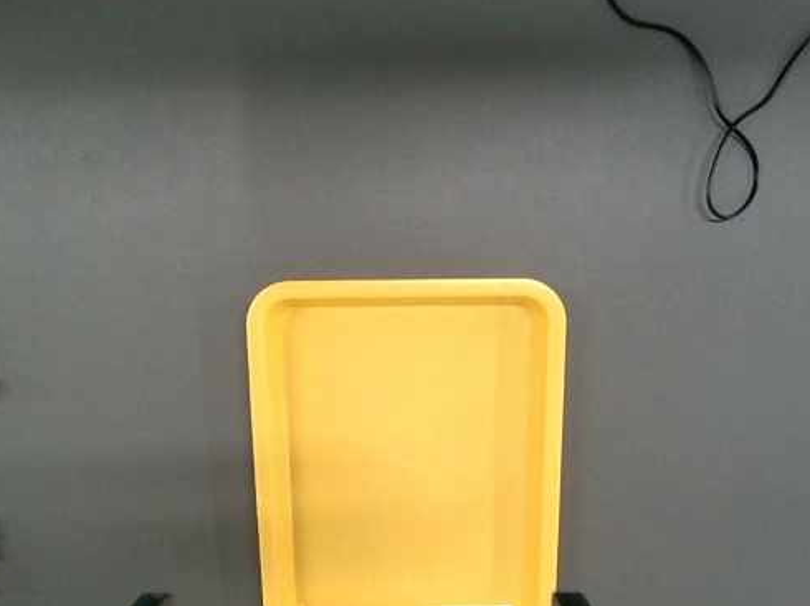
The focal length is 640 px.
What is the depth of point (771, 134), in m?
0.514
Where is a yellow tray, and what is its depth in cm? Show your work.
Position in the image: (409, 397)
Edge pixels: (255, 463), (559, 463)
Apparent span = 559 - 255 = 304 px
True span: about 26.0 cm
Distance from the camera = focal length * true span / apparent span = 640 * 26.0 / 304 = 54.7 cm
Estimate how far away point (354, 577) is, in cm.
59.9
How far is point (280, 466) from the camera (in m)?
0.565
